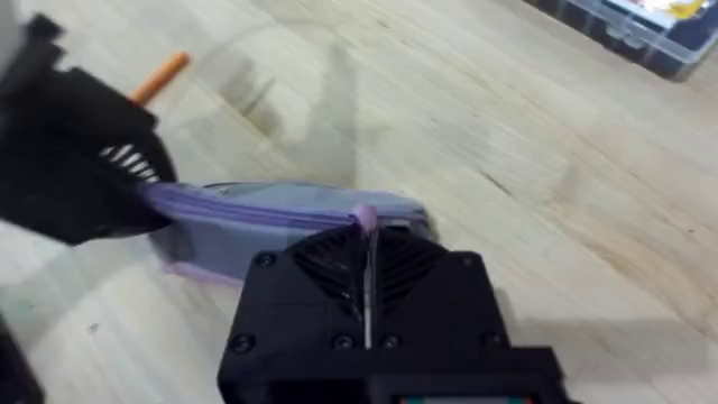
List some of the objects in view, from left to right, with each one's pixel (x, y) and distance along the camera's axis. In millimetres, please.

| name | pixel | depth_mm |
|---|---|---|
| orange marker | [177, 62] | 406 |
| clear plastic box | [669, 38] | 278 |

